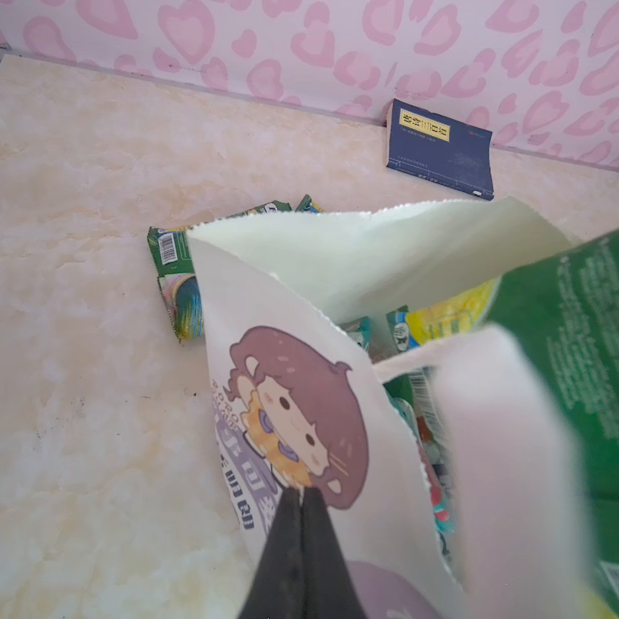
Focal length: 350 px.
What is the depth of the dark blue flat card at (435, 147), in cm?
60.1
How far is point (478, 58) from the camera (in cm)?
53.3
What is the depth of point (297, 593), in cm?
6.2
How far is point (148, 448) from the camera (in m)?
0.307
